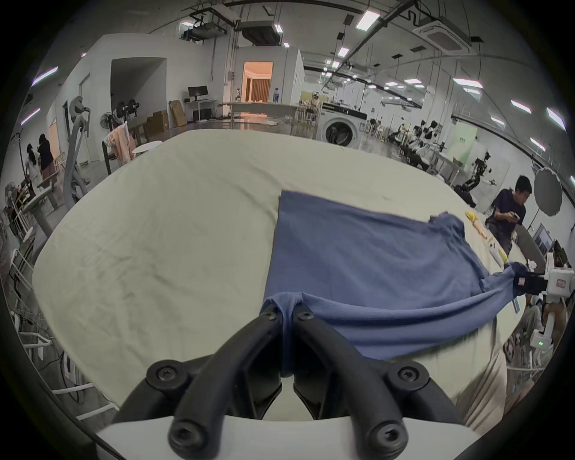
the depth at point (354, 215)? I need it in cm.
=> 36.4 cm.
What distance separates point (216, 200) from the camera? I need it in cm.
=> 33.2 cm.
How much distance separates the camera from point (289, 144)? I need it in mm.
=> 730 mm.
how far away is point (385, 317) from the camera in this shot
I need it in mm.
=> 142 mm.
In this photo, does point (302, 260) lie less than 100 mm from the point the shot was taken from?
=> Nope.
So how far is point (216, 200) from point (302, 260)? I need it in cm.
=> 21.5 cm.
